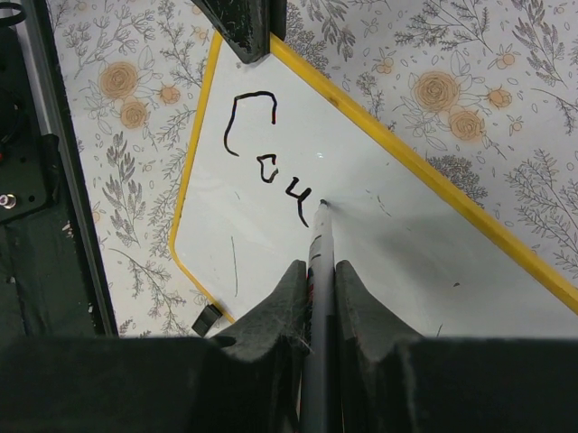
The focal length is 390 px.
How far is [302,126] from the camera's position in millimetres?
182

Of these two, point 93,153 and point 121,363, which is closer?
point 121,363

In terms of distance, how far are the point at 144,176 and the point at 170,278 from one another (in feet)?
0.32

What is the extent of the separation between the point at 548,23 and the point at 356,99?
18.9 cm

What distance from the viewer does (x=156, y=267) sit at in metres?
0.36

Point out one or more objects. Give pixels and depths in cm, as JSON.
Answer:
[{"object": "marker", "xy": [321, 236], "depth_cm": 15.7}]

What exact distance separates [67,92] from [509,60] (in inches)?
16.68

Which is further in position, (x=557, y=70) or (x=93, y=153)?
(x=93, y=153)

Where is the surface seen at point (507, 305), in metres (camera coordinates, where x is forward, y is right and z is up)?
(0.158, 0.093, -0.038)

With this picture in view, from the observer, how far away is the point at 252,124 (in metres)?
0.20

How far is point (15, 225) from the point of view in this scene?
0.39 meters

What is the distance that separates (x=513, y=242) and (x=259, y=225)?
139 mm

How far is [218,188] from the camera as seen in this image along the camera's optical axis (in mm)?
245

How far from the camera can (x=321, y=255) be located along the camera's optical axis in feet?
0.47

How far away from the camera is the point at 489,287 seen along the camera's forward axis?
15.9 cm

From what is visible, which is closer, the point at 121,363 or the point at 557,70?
the point at 121,363

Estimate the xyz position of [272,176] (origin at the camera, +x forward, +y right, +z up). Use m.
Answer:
(0.210, -0.008, 0.021)

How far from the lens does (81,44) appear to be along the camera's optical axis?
41.3 cm
